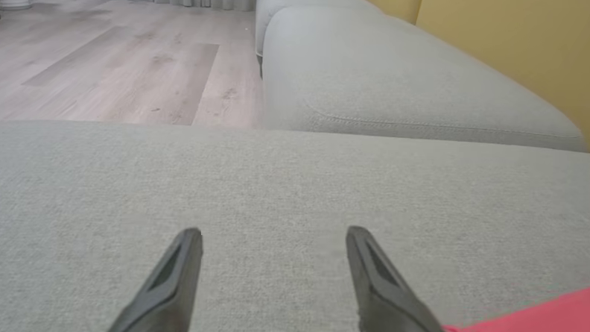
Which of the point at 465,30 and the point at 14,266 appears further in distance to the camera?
the point at 465,30

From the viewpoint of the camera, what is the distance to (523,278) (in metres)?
0.247

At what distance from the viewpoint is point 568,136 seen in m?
0.673

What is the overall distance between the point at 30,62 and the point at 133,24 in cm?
101.3

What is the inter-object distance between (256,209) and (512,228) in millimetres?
206

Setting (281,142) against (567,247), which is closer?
(567,247)

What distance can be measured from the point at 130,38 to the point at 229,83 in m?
0.949

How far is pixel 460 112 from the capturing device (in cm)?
65.0

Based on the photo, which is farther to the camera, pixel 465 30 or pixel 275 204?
pixel 465 30

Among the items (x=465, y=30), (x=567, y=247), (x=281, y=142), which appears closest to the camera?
(x=567, y=247)

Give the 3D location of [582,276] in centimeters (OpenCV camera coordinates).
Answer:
(20.4, 7.8, 25.6)

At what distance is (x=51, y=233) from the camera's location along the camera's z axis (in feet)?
0.774

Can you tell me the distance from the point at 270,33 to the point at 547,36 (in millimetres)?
852

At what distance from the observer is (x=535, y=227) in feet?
0.989

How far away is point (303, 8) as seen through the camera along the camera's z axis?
139.3 cm

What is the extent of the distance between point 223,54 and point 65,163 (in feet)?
6.197

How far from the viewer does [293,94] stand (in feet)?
2.319

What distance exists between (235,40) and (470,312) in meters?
2.450

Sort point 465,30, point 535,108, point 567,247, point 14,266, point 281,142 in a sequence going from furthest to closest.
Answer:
point 465,30 → point 535,108 → point 281,142 → point 567,247 → point 14,266

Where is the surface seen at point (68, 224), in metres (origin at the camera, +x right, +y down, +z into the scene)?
(-0.163, 0.041, 0.247)

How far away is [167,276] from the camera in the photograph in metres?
0.084

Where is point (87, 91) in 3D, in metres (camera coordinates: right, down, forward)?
(-0.830, -0.299, 1.438)

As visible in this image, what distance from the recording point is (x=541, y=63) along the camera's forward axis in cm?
89.2
